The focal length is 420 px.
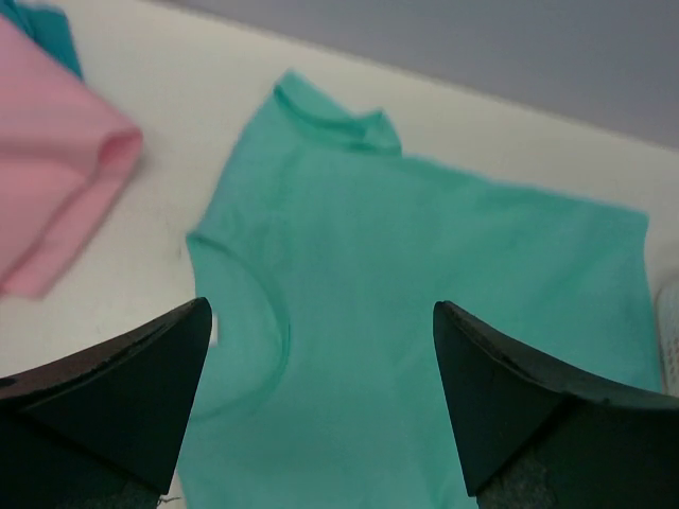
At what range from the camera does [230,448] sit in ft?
1.21

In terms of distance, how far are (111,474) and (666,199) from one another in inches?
30.71

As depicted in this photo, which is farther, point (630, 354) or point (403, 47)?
point (630, 354)

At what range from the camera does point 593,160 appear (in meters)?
0.60

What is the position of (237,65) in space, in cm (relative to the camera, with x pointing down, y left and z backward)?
(-22.3, 11.5, -47.5)

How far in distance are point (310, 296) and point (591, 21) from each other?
0.40m

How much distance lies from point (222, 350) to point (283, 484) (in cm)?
13.2

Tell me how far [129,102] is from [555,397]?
1.567ft

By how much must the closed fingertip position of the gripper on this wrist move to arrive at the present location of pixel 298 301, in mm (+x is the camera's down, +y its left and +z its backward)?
(26, 34, -272)

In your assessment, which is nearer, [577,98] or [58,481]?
[58,481]

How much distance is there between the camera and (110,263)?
384mm

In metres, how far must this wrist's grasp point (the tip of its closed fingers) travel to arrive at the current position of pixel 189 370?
0.05

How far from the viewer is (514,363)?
0.289 ft

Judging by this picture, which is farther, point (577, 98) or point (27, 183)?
point (577, 98)

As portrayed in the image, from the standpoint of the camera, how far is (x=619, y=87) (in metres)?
0.51

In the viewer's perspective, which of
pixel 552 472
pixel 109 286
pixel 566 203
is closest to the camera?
pixel 552 472

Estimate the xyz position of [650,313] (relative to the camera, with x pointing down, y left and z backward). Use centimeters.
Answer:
(7.2, -42.0, -55.2)

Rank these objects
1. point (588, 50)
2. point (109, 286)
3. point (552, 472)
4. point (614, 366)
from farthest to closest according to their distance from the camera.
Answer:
point (614, 366)
point (588, 50)
point (109, 286)
point (552, 472)

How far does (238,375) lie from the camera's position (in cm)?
38.8

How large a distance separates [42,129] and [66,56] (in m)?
0.14

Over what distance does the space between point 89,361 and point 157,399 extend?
0.92 inches

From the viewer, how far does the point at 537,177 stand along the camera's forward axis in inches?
22.08

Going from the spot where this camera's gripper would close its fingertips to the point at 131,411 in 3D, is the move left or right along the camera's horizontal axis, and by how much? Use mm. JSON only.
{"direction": "left", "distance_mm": 41}

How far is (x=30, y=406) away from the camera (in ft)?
0.20

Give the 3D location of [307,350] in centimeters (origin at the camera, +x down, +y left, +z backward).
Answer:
(8.9, 3.0, -41.0)

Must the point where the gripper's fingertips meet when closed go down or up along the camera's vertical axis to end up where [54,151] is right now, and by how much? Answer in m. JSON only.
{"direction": "up", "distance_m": 0.105}

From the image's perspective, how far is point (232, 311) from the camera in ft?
1.32
